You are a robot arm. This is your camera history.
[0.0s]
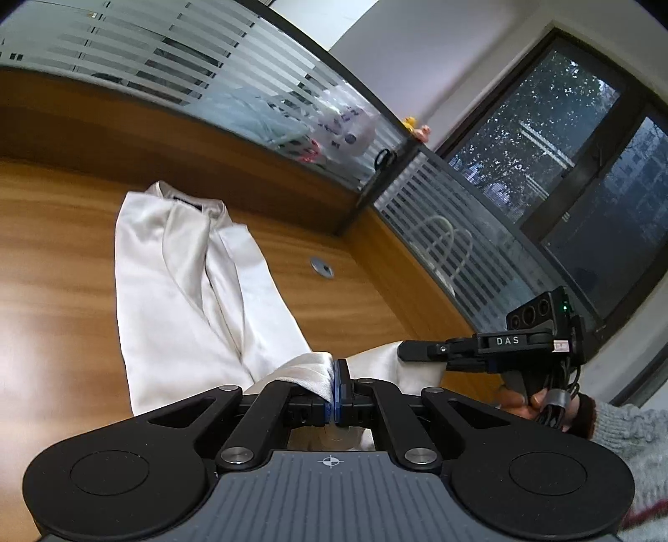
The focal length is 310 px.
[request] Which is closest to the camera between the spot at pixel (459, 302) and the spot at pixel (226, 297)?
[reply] the spot at pixel (226, 297)
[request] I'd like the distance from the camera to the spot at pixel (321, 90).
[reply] 47.5 cm
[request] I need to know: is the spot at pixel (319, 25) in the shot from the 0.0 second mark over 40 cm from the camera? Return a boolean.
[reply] true
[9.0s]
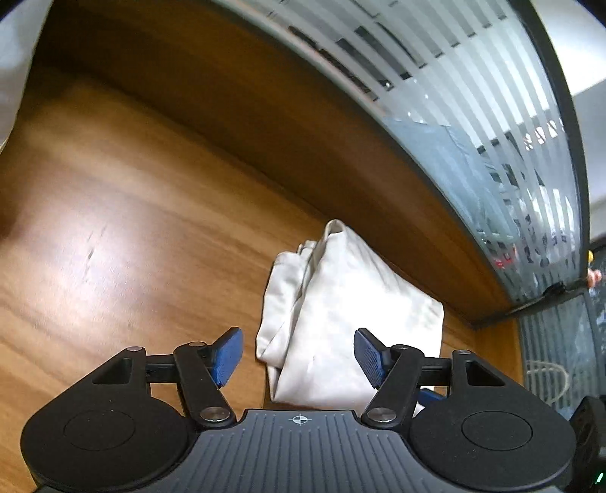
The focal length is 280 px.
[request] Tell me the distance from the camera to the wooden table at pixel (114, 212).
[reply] 17.8 cm
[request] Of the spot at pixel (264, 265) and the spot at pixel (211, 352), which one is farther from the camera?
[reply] the spot at pixel (264, 265)
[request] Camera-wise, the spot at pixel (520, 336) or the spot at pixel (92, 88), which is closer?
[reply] the spot at pixel (92, 88)
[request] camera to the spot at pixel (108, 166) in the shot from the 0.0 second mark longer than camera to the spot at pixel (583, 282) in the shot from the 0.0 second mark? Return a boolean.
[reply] false
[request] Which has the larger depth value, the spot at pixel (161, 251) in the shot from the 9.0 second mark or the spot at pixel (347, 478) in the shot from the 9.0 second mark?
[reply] the spot at pixel (161, 251) in the shot from the 9.0 second mark
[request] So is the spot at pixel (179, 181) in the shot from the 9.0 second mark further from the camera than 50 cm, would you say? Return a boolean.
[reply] false
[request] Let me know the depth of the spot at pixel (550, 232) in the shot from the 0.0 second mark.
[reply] 126.4 cm
